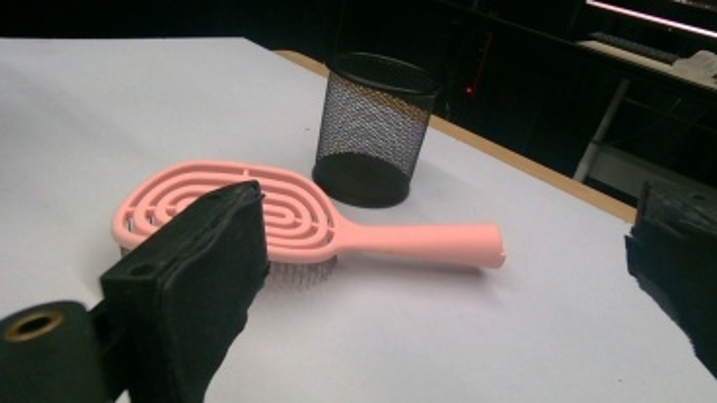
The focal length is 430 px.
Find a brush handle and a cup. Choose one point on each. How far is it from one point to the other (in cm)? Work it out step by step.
Brush handle: at (466, 244), depth ~ 26.2 cm
Cup: at (382, 90), depth ~ 28.1 cm
Difference across the image ~ 11.2 cm
Depth difference = 28.1 - 26.2 = 1.9 cm
Distance = sqrt(difference across the image**2 + depth difference**2) = sqrt(11.2**2 + 1.9**2) = 11.4 cm
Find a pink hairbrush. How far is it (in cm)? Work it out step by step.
Position in the image: (310, 234)
Edges: (300, 283), (318, 187)
Apparent size = sqrt((318 - 300)**2 + (283 - 187)**2) = 98 px
Physical size ~ 5.9 cm
Distance = focal length * physical size / apparent size = 430 * 5.9 / 98 = 25.9 cm
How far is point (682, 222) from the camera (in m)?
0.07
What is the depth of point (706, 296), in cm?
6.8
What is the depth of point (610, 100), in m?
1.57
